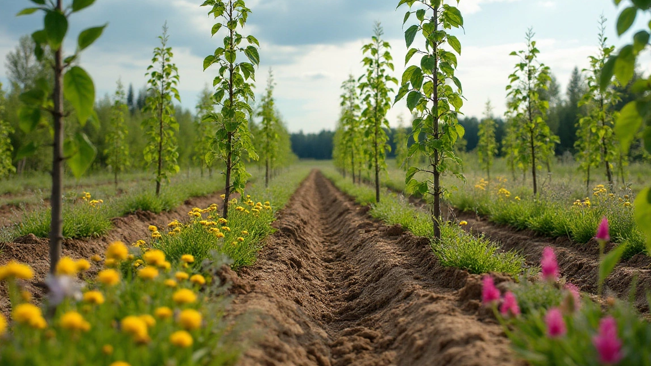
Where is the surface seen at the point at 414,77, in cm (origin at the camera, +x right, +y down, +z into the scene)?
(119, -142, 551)

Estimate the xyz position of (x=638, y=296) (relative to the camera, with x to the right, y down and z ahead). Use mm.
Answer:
(3626, 1316, 4792)

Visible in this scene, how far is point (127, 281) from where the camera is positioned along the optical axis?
296 centimetres

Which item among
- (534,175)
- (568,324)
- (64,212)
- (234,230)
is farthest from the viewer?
(534,175)

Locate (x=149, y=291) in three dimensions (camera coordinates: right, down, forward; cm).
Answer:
(-109, 67, 249)

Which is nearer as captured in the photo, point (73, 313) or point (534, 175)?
point (73, 313)

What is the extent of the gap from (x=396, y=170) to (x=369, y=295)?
26476mm

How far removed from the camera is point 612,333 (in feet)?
5.59

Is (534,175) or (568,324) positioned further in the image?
(534,175)

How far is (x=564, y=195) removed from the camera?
374 inches

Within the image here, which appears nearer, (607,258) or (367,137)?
(607,258)

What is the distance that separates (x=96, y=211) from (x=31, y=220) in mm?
1006

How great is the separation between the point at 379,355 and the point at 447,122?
11.2ft

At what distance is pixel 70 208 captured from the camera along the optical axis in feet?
24.8

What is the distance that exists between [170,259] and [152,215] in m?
5.49

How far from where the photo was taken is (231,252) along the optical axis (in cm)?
485

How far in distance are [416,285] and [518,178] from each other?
13.6 m

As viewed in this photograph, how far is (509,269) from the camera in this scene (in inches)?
176

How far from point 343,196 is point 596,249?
10893 mm

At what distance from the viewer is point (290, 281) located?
5250mm

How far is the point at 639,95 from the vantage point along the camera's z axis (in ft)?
9.78

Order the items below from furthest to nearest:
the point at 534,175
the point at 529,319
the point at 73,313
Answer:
1. the point at 534,175
2. the point at 529,319
3. the point at 73,313

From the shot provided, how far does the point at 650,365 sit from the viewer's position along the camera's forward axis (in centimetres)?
184
